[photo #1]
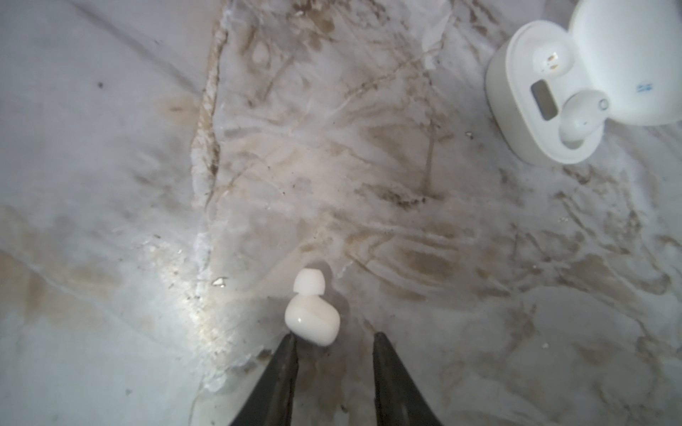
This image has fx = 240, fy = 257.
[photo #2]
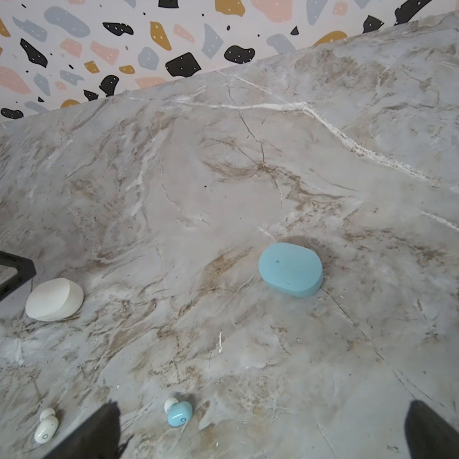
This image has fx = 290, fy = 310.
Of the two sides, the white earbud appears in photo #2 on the left.
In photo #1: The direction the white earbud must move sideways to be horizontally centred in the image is left.
